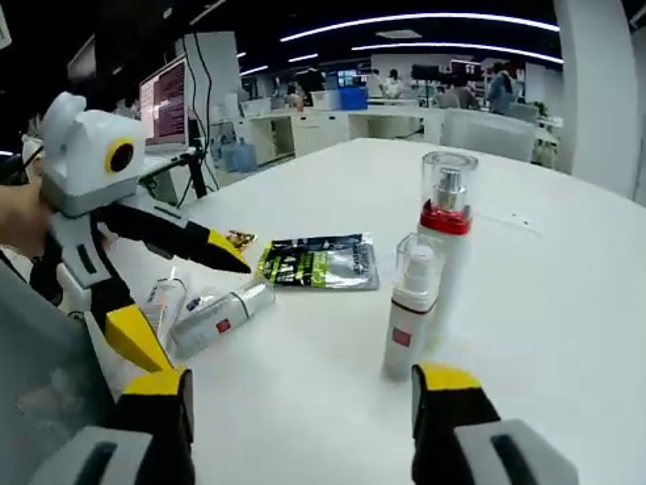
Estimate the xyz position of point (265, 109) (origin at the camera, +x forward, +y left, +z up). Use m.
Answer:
(3.540, 0.782, 1.891)

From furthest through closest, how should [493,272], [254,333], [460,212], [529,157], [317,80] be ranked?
[317,80] > [529,157] > [493,272] > [254,333] > [460,212]

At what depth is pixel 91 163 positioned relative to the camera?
0.123 meters

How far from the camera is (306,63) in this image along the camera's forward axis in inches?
196.25

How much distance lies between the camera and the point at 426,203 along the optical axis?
184mm

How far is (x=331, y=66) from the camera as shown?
198.09 inches

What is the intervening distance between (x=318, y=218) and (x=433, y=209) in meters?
0.316

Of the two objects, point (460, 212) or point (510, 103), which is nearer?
point (460, 212)

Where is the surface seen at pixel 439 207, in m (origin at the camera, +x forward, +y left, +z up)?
(0.178, -0.080, 0.024)

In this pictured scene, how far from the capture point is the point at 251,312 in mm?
280

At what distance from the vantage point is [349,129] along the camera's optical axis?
260.0 centimetres

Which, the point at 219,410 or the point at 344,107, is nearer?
the point at 219,410

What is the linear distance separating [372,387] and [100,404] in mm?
270

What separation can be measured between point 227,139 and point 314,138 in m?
1.566

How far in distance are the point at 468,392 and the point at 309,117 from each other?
3.093 meters

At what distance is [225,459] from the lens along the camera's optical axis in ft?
0.490

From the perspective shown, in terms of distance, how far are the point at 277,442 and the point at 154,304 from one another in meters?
0.211

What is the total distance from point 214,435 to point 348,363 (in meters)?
0.132

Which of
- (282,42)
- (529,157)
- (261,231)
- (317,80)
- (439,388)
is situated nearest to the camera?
(439,388)

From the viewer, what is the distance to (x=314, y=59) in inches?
195.17

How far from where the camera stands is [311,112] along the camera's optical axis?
2814mm

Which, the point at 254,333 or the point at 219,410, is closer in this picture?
the point at 219,410

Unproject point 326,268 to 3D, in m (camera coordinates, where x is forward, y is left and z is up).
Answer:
(0.348, -0.004, -0.033)
